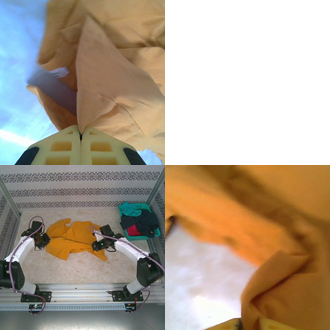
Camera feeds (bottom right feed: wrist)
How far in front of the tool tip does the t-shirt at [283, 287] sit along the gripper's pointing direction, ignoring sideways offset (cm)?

5.9cm

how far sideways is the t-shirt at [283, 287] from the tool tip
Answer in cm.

3.1cm to the right

